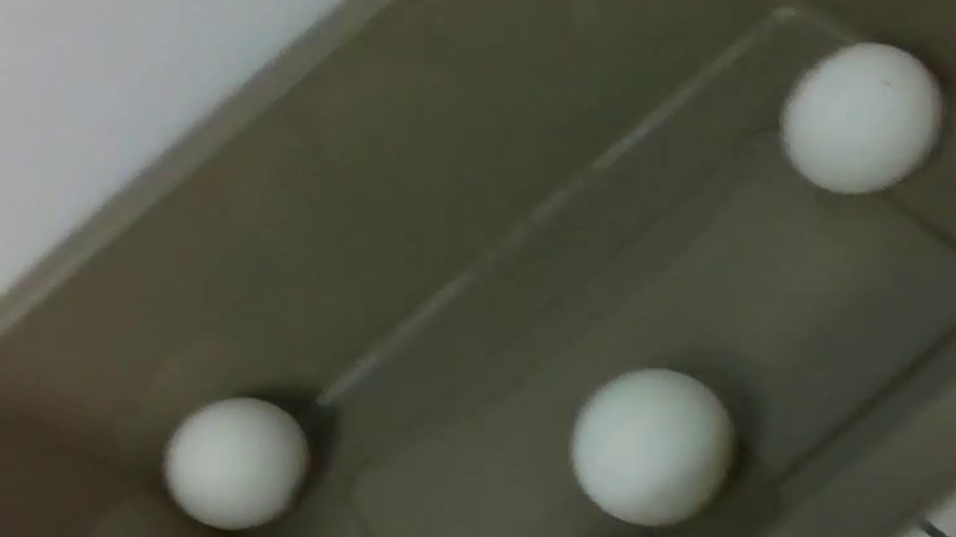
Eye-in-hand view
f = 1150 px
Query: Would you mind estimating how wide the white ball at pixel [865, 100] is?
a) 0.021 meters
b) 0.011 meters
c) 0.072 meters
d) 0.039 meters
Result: d
